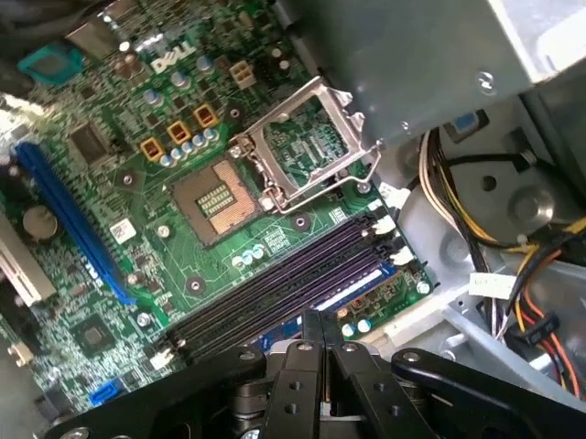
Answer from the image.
Query: Relative to the camera, is point x=486, y=288 nearer than point x=540, y=15?
a. No
b. Yes
Result: a
Query: Which of point x=375, y=85 and point x=212, y=344 is at the greater distance from the camera?
a. point x=375, y=85
b. point x=212, y=344
Result: b
Query: Where along the depth axis is point x=222, y=345, counting from the camera?
a. 211 millimeters
b. 853 millimeters
c. 425 millimeters
Result: a
Query: Point x=476, y=51 — depth?
a. 122 millimeters
b. 85 millimeters
Result: b
